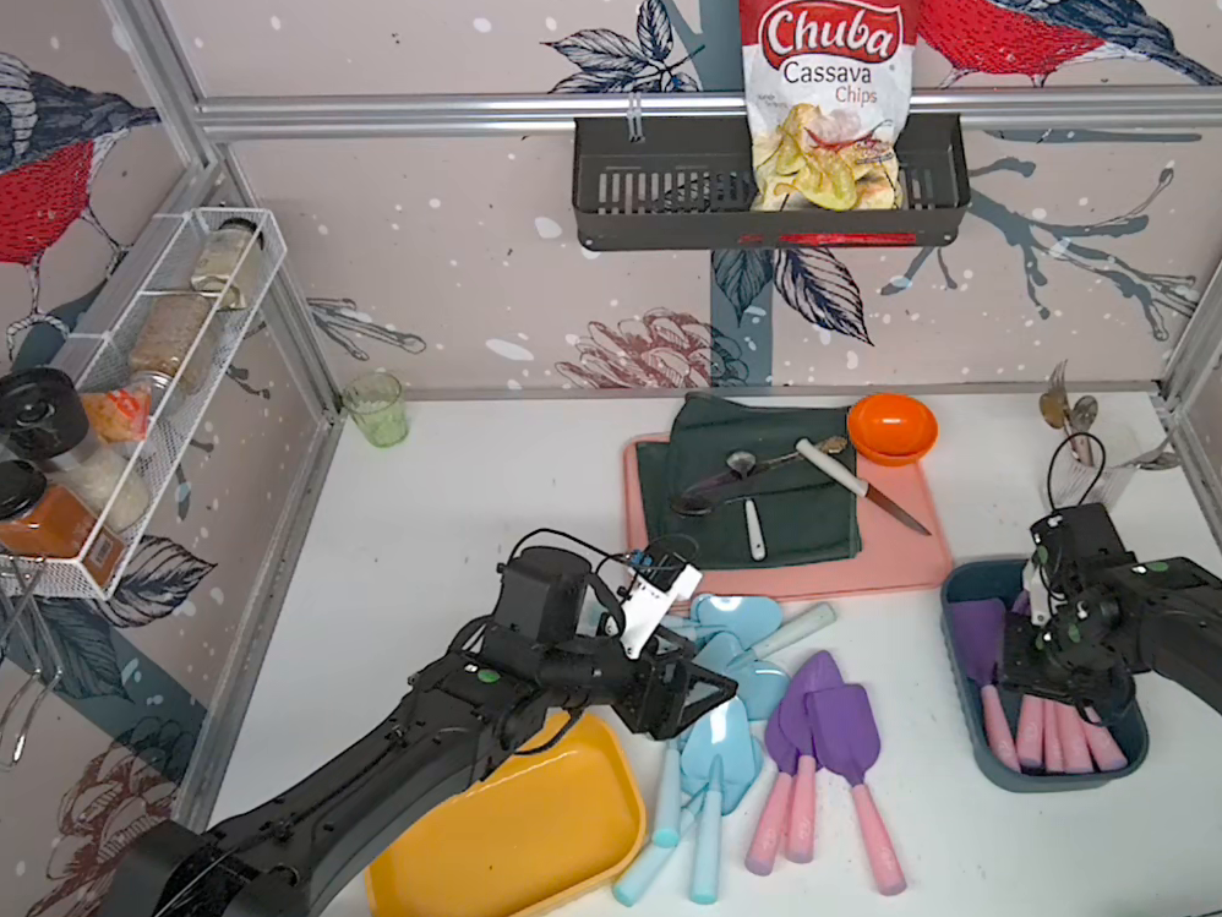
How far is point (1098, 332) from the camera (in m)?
1.227
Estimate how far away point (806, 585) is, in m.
1.030
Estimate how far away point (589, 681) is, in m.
0.716
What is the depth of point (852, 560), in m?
1.041
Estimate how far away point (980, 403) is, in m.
1.205
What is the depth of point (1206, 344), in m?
1.200
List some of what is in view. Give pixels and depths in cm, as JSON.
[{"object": "small green glass", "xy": [375, 399], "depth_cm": 118.6}, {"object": "white handled small spoon", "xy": [754, 530], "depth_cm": 107.1}, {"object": "white wire spice rack", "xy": [109, 434], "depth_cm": 69.6}, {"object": "white handled knife", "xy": [809, 452], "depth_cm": 114.0}, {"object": "dark green cloth", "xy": [723, 453], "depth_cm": 115.6}, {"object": "dark metal spoon", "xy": [697, 500], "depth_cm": 110.2}]
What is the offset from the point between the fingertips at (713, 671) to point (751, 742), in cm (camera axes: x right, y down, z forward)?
3.9, 9.1, 8.3
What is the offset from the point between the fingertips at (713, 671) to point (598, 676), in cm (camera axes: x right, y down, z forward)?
-9.4, -1.8, -9.5
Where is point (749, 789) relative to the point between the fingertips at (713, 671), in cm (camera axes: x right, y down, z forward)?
3.7, 13.0, 6.1
